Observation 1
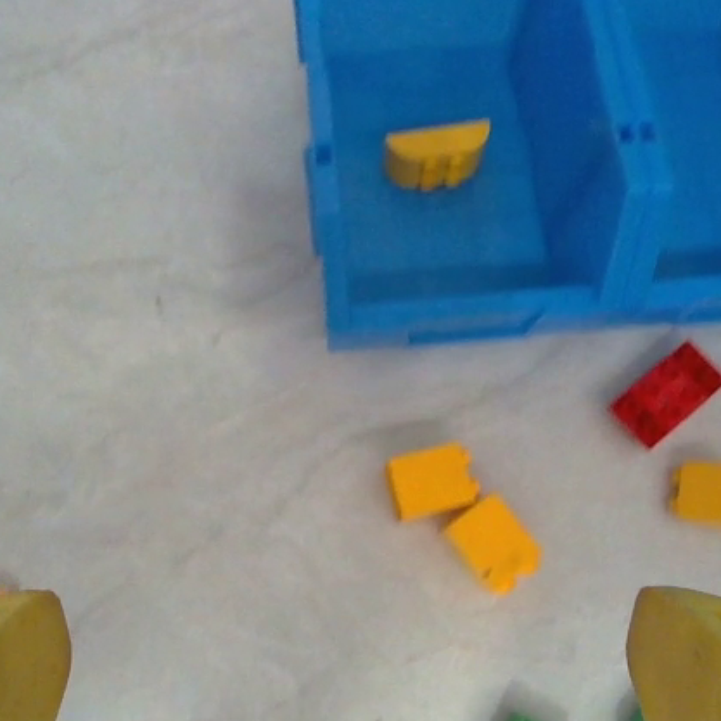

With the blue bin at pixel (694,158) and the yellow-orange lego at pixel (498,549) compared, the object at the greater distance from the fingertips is the blue bin.
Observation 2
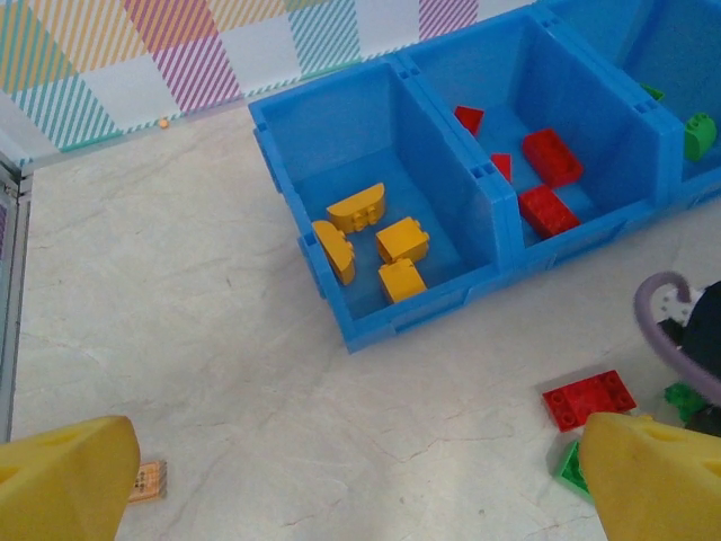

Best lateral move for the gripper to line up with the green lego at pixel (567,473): right.
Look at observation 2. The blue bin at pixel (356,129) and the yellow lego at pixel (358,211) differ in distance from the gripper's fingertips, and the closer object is the yellow lego.
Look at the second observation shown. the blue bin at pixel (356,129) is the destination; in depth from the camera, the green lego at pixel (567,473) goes farther
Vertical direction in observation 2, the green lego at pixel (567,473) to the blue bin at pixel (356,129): up.
